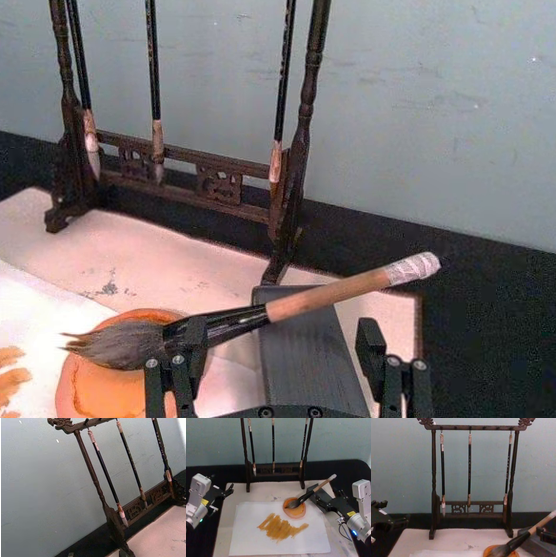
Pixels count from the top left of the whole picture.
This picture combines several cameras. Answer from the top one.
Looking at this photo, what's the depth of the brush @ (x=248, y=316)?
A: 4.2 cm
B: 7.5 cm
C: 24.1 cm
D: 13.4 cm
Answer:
C
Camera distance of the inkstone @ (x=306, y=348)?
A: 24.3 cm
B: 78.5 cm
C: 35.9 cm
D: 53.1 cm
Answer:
A
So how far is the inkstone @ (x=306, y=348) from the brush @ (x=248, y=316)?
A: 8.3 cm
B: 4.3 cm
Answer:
B
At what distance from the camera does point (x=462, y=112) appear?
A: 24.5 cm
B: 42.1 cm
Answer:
B
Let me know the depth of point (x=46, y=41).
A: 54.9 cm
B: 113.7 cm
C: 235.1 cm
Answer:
A
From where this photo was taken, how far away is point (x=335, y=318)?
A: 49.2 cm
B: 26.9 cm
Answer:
B
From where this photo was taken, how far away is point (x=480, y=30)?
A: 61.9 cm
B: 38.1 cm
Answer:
B
